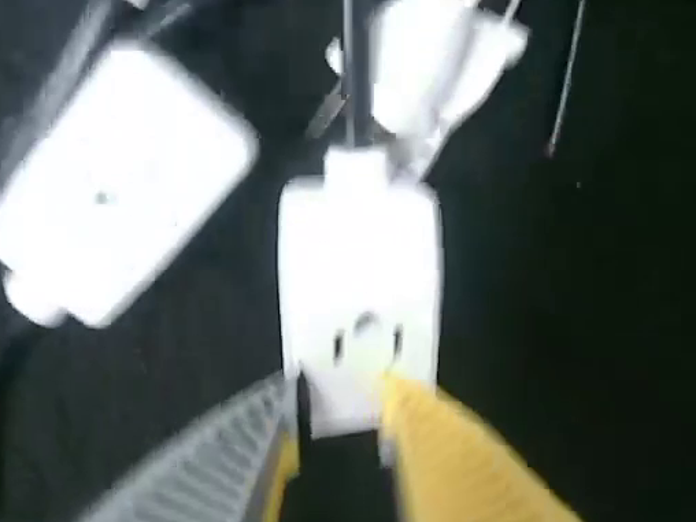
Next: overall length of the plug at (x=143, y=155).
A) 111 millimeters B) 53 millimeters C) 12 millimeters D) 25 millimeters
B
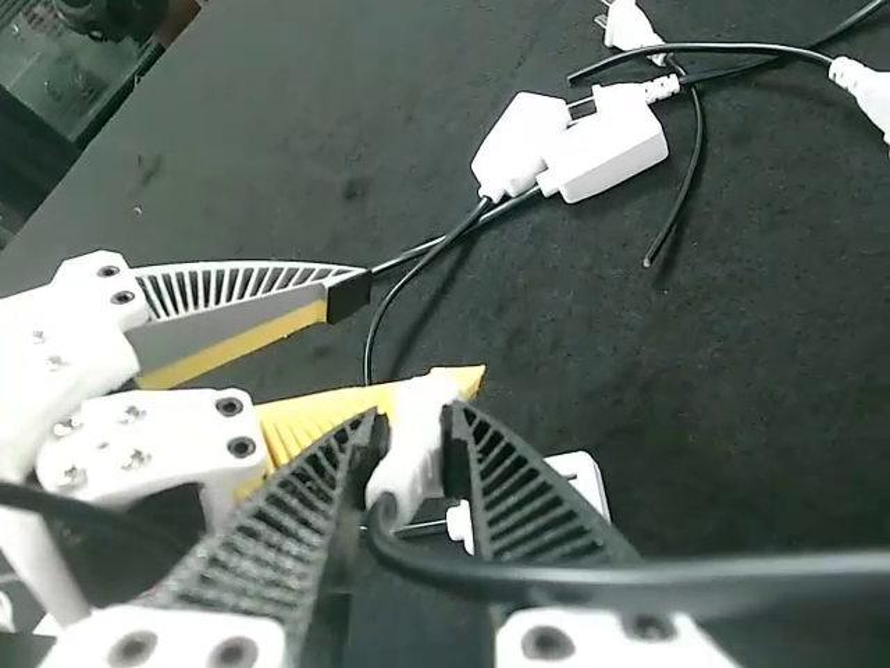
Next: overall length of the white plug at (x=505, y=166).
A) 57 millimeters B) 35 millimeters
A
